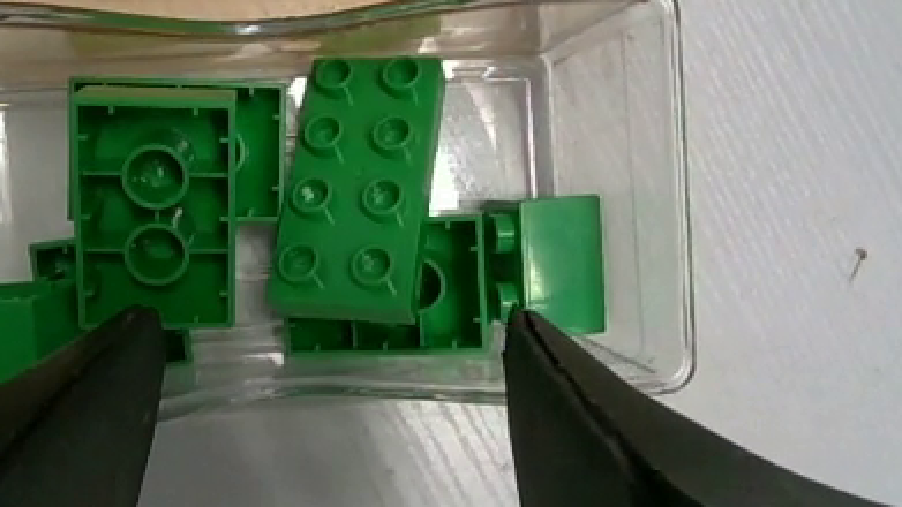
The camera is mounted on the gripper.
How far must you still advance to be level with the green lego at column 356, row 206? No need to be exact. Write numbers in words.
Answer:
five centimetres
